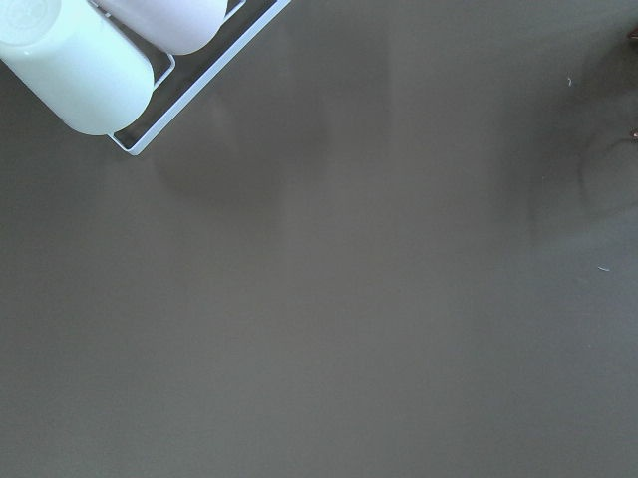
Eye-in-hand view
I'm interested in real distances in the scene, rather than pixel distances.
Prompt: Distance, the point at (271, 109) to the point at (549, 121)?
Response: 239 mm

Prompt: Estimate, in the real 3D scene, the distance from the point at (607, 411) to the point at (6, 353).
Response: 503 mm

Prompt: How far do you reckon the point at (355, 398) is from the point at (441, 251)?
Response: 141 mm

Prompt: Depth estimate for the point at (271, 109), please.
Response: 405 mm

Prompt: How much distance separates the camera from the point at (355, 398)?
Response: 381 mm

